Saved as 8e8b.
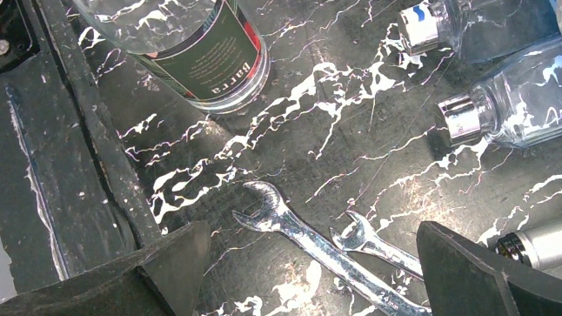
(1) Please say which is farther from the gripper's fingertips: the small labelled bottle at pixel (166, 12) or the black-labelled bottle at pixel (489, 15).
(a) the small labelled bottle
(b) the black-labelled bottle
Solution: (b) the black-labelled bottle
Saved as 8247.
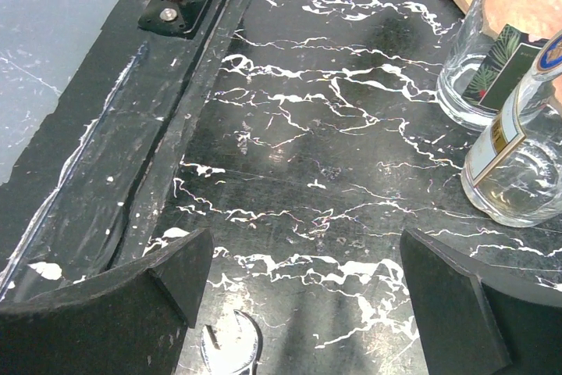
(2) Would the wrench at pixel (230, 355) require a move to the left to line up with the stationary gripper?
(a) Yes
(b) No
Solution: (b) No
